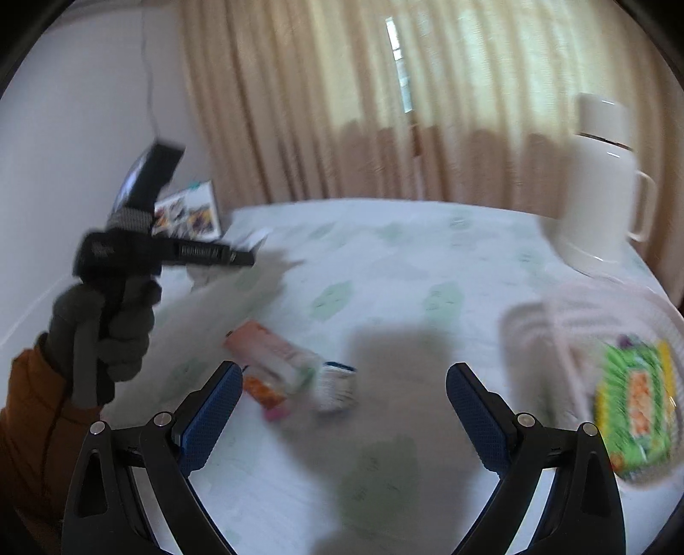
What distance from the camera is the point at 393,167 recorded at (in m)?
0.820

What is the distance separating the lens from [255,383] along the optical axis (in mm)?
197

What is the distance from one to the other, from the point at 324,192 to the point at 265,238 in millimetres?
540

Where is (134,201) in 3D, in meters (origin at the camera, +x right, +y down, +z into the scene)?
(-0.147, -0.062, 0.135)

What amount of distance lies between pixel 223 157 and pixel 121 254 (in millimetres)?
1263

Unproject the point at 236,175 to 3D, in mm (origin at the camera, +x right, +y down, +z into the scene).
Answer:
(-530, -569, 1154)

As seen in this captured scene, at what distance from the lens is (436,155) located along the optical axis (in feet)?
2.523

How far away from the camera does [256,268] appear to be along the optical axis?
39.5 centimetres

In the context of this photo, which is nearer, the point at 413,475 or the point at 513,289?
the point at 413,475

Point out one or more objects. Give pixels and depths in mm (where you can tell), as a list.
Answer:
- small silver packet (337, 384): 189 mm
- green snack bag (637, 401)
- pinkish-white basket (555, 308): 212 mm
- orange packet (273, 354): 213 mm

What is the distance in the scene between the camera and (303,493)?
0.129 metres

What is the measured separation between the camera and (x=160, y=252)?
14.9 centimetres

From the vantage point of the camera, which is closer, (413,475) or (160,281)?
(413,475)

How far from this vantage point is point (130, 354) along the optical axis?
0.153 metres

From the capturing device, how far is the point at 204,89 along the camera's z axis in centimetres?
87.5

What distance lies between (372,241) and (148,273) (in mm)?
315

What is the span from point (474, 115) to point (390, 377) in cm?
86.7

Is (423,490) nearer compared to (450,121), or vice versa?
(423,490)
